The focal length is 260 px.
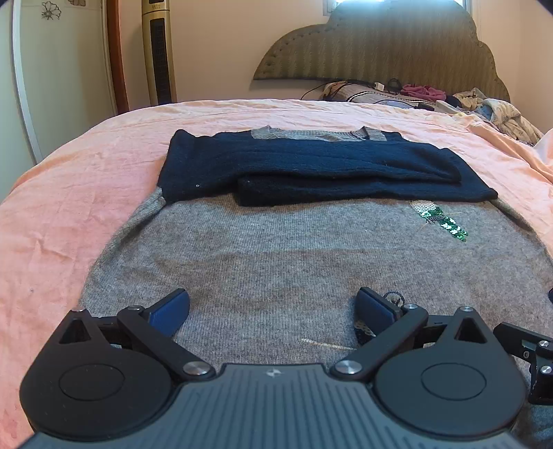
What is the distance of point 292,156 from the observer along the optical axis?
0.26 metres

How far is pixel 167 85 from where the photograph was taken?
3.190 ft

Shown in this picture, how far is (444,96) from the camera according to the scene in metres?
1.09

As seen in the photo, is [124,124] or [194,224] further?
[124,124]

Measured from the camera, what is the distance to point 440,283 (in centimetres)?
14.7

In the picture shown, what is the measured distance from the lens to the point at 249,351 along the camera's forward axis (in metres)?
0.12

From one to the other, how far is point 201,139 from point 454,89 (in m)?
1.80

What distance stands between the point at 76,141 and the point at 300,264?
1.754 ft

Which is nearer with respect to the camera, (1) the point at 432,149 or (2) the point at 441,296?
(2) the point at 441,296

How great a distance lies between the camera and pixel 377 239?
183 mm

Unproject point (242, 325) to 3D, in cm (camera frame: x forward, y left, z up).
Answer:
(12.9, 1.6, -5.0)

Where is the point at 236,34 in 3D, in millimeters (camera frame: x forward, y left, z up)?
(1026, 179, 988)

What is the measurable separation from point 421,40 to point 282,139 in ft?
4.98

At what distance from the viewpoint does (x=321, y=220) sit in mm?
201

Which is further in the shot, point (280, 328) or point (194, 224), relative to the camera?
point (194, 224)

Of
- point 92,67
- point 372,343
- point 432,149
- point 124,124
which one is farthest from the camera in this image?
point 92,67

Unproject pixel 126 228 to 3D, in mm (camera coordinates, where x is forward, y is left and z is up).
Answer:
(174, 111, 1)

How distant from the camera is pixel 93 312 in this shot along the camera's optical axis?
122 millimetres

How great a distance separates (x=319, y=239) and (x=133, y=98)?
147.1 cm

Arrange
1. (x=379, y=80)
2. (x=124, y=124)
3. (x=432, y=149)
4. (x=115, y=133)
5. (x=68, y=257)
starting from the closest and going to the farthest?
1. (x=68, y=257)
2. (x=432, y=149)
3. (x=115, y=133)
4. (x=124, y=124)
5. (x=379, y=80)

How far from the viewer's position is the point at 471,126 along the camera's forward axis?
0.49m

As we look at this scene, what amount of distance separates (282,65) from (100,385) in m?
1.42

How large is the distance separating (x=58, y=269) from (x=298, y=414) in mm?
207
